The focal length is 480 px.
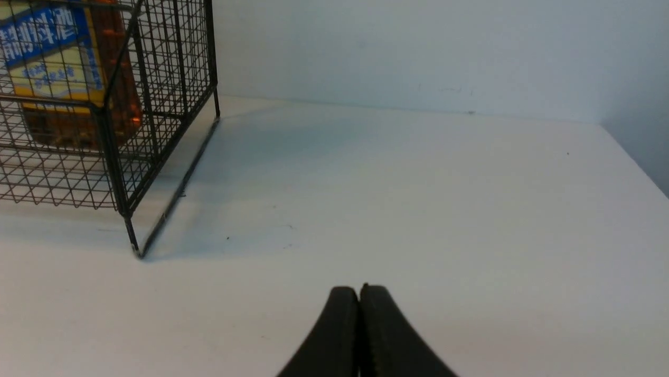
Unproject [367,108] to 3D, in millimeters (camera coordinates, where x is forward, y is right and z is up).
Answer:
(623, 43, 104)

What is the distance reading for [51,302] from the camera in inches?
12.48

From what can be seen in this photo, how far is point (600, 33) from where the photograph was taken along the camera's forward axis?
0.552 meters

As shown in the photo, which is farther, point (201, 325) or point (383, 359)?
point (201, 325)

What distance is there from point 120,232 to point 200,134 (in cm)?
17.6

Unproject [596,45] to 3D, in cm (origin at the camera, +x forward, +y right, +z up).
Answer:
(56.0, 30.7, 16.7)

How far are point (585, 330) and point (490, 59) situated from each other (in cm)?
35.7

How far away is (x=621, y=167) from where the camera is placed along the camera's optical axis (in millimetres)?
533

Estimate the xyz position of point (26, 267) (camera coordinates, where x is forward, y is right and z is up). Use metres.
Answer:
(0.342, -0.216, -0.055)

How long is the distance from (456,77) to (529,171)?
154 mm

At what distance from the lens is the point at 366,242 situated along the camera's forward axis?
39.1cm

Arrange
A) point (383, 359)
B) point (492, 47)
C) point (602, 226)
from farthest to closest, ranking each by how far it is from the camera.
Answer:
point (492, 47) > point (602, 226) > point (383, 359)

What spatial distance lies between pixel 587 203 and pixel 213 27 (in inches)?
16.77

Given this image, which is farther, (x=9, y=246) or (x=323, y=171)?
(x=323, y=171)

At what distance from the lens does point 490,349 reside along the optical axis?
30.7 centimetres

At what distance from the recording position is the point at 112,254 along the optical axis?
360 millimetres

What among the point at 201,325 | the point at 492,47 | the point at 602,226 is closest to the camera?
the point at 201,325

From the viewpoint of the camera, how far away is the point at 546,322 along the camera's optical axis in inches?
12.97

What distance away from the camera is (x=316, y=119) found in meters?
0.584

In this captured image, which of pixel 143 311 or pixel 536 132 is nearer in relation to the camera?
pixel 143 311

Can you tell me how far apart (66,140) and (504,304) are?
1.270ft

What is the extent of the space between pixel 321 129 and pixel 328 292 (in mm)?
264

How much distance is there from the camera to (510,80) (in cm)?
59.1
